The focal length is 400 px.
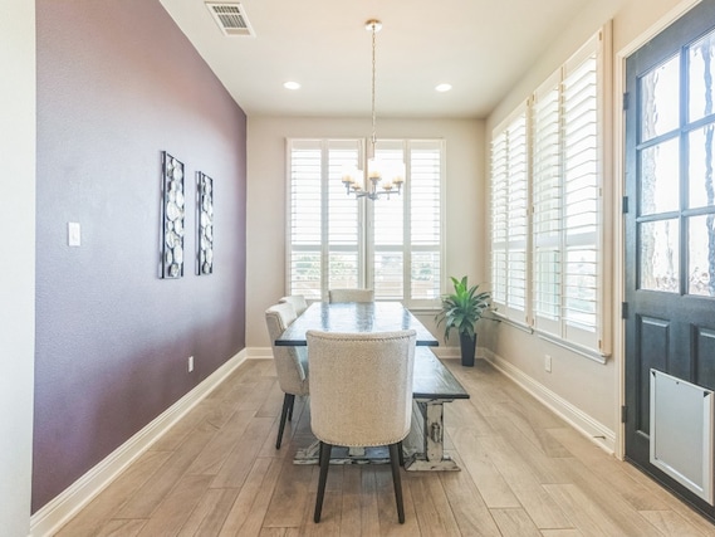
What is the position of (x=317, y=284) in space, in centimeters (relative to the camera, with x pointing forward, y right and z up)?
(492, -49, -20)

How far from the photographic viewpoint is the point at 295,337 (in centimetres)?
223

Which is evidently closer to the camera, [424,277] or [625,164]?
[625,164]

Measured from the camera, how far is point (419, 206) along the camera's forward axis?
492cm

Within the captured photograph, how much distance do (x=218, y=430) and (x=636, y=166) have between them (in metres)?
3.17

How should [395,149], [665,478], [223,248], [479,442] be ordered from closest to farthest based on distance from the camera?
[665,478], [479,442], [223,248], [395,149]

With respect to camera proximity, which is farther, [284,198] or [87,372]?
[284,198]

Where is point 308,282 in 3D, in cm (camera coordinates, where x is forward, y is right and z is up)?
(492, -60, -17)

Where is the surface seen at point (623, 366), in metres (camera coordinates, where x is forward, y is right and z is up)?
(2.34, 1.60, -0.59)

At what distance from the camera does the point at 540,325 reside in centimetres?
334

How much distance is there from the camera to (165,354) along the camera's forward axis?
2.89 metres

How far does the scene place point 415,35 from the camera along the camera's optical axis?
123 inches

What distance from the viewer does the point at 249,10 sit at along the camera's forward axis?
2.84m

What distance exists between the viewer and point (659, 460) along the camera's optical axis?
2.04m

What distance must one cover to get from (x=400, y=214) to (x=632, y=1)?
118 inches

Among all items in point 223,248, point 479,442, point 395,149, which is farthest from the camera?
point 395,149

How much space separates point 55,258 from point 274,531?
156 centimetres

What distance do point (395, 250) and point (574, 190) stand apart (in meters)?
2.40

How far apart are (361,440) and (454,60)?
10.7 feet

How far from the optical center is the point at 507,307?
414 cm

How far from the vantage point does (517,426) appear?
9.29 ft

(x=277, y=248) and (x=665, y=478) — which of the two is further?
(x=277, y=248)

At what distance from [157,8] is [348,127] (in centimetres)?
254
